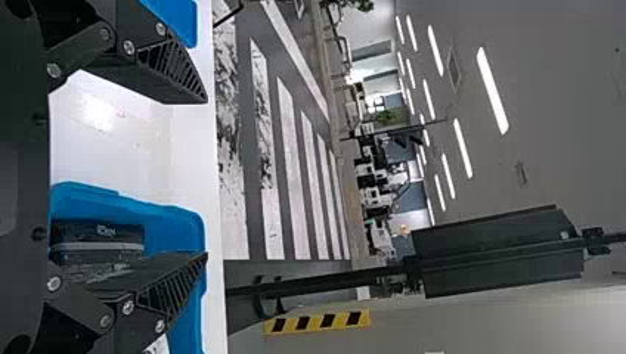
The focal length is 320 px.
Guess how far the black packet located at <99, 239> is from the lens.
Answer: 38.4 cm
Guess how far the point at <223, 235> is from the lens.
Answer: 211.6 cm
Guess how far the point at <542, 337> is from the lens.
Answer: 194.1 cm
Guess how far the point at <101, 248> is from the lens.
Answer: 38.3 cm
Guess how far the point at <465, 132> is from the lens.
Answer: 626.2 cm
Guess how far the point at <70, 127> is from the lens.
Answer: 40.0 cm
